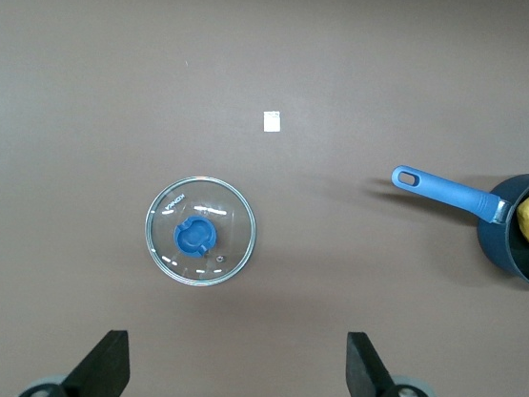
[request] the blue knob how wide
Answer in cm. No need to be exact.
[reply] 6 cm
